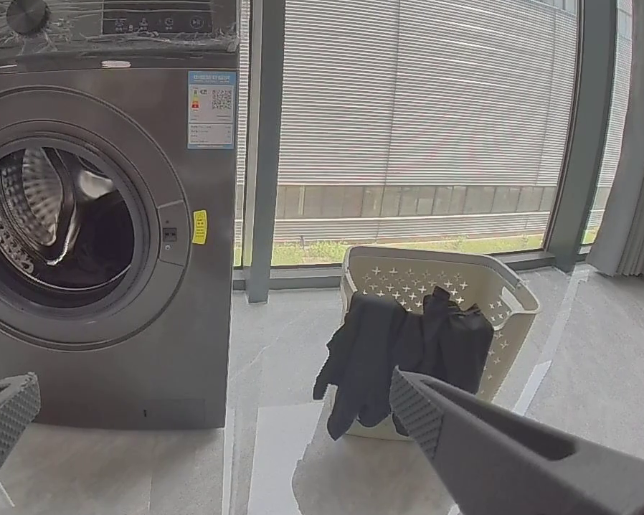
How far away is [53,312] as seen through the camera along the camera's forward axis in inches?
20.70

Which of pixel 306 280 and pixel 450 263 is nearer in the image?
pixel 450 263

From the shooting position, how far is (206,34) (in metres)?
0.411

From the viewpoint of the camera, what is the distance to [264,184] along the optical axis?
1067 mm

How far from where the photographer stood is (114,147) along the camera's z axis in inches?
17.71

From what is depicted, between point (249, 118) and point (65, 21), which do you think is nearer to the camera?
point (65, 21)

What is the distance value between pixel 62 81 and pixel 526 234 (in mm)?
1895

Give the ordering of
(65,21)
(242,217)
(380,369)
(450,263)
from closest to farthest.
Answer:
(65,21) < (380,369) < (450,263) < (242,217)

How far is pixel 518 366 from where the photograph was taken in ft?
3.598

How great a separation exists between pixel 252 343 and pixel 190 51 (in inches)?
32.14

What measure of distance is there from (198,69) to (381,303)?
0.466m

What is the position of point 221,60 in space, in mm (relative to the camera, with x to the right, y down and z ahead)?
(-124, -262, 440)

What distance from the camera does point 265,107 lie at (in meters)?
0.971

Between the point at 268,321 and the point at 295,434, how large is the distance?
0.419 meters

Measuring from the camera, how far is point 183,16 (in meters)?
0.395

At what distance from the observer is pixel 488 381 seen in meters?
0.753

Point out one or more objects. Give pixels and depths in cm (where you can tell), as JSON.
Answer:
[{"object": "basket", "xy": [509, 295], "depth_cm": 82.0}, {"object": "drum", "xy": [57, 223]}]

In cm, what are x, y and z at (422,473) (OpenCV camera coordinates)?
(22.3, 44.2, 75.1)
